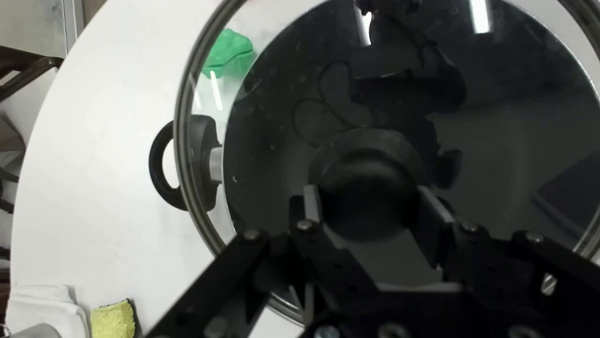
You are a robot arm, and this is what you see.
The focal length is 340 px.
Query: depth of the spot at 145,163
[centimeters]
Result: 45.3
Query: depth of the spot at 108,278
[centimeters]
Result: 47.3
Query: depth of the spot at 535,160
[centimeters]
Result: 18.1
Query: depth of the spot at 408,312
[centimeters]
Result: 8.6
Query: depth of the spot at 167,176
[centimeters]
Result: 43.5
